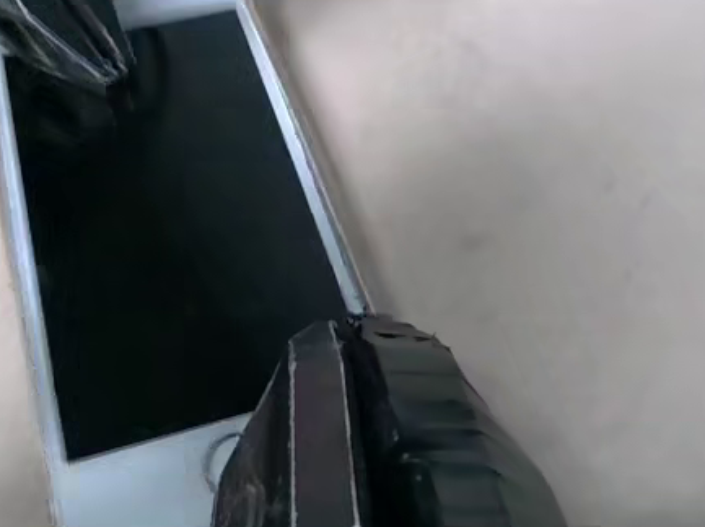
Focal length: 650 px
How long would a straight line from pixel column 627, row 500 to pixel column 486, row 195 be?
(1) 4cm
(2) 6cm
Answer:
(2)
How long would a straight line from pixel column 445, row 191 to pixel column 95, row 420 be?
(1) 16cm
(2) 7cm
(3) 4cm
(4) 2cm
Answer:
(2)
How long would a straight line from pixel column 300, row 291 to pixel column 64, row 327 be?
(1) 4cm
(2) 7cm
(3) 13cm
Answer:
(1)
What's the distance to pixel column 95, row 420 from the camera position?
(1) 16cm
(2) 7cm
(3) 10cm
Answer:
(3)
